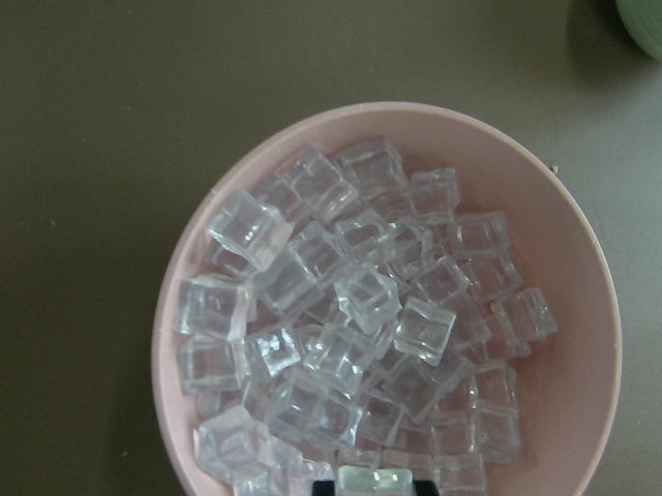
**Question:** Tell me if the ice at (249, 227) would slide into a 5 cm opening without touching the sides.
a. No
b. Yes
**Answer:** b

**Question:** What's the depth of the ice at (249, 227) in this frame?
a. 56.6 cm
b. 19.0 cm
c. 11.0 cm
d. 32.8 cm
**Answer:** b

